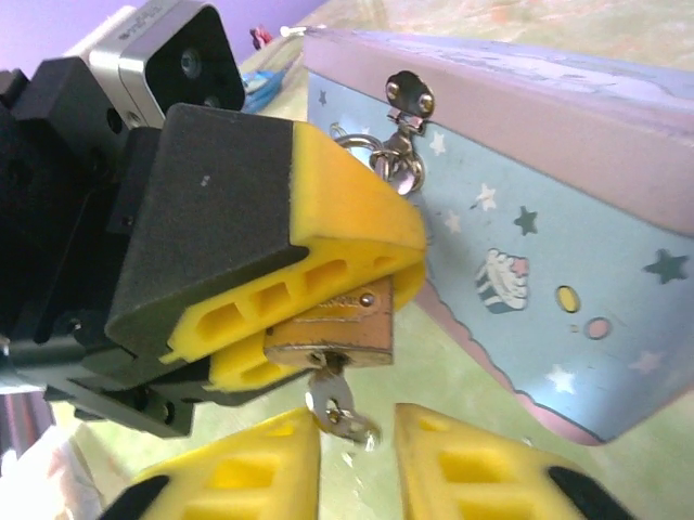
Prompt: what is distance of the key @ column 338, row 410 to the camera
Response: Roughly 9.1cm.

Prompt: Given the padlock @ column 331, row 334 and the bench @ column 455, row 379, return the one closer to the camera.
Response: The padlock.

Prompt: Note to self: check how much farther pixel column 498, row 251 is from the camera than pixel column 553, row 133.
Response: Roughly 2.1cm.

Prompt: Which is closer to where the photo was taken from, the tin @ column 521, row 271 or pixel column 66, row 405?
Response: The tin @ column 521, row 271.

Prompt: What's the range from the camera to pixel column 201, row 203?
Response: Roughly 8.5cm.

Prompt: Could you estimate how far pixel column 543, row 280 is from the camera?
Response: Roughly 9.3cm.

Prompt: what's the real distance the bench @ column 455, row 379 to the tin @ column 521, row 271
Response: Roughly 10.5cm.

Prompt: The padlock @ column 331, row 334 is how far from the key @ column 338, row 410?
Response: Roughly 1.6cm.

